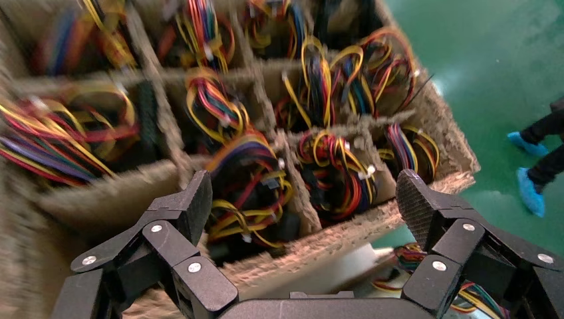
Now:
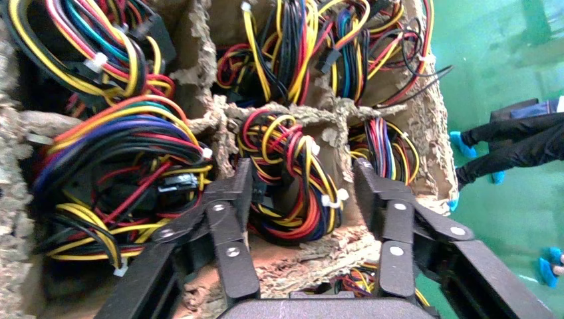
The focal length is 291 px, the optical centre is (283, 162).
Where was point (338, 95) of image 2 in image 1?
[358, 115]
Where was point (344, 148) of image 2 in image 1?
[372, 149]
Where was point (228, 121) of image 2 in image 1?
[289, 145]
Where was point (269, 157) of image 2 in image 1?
[320, 162]
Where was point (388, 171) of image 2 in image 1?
[409, 159]
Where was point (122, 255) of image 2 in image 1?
[249, 229]
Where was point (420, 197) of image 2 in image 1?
[448, 176]
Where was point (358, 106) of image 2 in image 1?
[375, 119]
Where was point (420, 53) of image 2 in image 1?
[410, 72]
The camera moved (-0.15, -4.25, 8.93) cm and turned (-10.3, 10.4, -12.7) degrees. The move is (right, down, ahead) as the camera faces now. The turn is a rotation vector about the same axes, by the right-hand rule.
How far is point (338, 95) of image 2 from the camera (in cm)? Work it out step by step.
Same point in image 1: (358, 115)
Lens distortion: small
With the camera's turn undone = (358, 115) rotated by (10.3, -10.4, 12.7) degrees = (320, 74)
Parallax in y = 74 - 95 = -21 px
Pixels from centre = 74 - 162 = -88 px
Depth = (focal length * move down - pixels from centre * move ahead) / parallax = (291 * (-4.25) - (-88) * 8.93) / (-21) = (-1236.75 - (-785.84)) / (-21) = -450.91 / (-21) = 21.5 cm
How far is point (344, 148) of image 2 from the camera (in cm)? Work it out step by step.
Same point in image 1: (372, 149)
Lens distortion: small
With the camera's turn undone = (372, 149) rotated by (10.3, -10.4, 12.7) degrees = (324, 111)
Parallax in y = 111 - 148 = -37 px
Pixels from centre = 111 - 162 = -51 px
Depth = (focal length * move down - pixels from centre * move ahead) / parallax = (291 * (-4.25) - (-51) * 8.93) / (-37) = (-1236.75 - (-455.43)) / (-37) = -781.32 / (-37) = 21.1 cm
